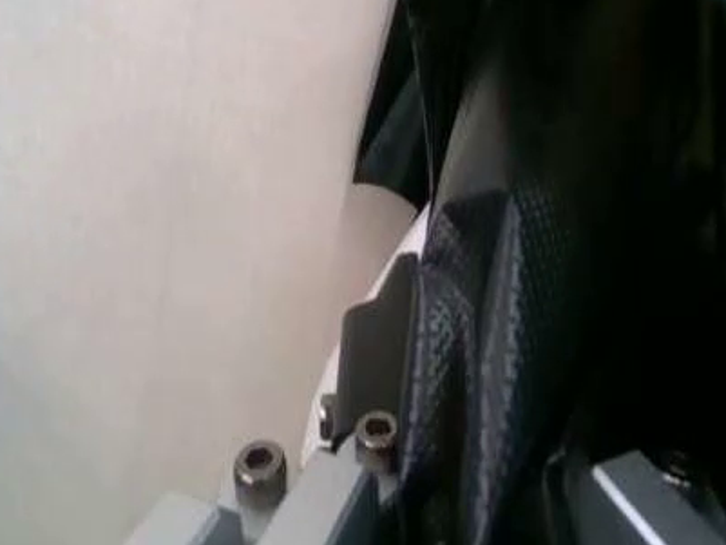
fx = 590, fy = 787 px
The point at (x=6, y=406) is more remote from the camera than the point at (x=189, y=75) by 8 centimetres.
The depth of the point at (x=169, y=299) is 36 centimetres.
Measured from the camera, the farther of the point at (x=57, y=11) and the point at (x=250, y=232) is the point at (x=250, y=232).
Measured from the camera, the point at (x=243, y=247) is 35 centimetres away.
